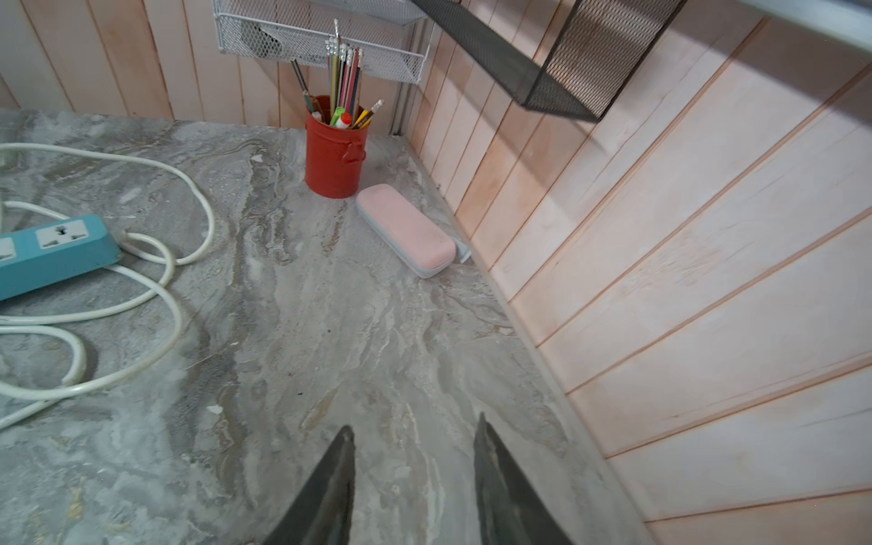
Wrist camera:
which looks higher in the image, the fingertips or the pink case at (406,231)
The pink case at (406,231).
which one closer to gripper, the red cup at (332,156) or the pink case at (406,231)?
The pink case.
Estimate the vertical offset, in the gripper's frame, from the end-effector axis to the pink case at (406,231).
Down by 0.067 m.
